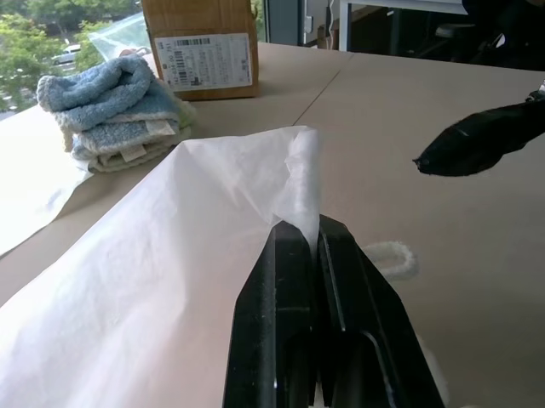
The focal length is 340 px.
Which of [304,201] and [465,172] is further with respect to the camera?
[465,172]

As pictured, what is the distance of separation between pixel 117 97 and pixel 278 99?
217 millimetres

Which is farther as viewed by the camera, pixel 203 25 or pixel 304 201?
pixel 203 25

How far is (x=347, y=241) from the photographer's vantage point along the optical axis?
74 mm

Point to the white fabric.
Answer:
[169,280]

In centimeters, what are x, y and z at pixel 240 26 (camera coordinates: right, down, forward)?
(-4.0, -22.0, 41.1)

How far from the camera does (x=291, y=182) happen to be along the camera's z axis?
9.5 centimetres

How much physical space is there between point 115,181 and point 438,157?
0.279 meters

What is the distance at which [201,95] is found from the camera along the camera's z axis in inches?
17.91

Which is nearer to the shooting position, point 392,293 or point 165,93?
point 392,293

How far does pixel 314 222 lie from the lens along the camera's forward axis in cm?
8.1

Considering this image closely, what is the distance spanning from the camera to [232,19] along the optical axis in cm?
40.6

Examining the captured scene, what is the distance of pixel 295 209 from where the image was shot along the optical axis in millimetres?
84

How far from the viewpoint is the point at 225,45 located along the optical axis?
421 mm

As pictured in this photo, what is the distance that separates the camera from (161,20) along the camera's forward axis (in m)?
0.403

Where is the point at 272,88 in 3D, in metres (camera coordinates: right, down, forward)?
(-0.002, -0.169, 0.486)

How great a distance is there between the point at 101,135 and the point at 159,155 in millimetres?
58
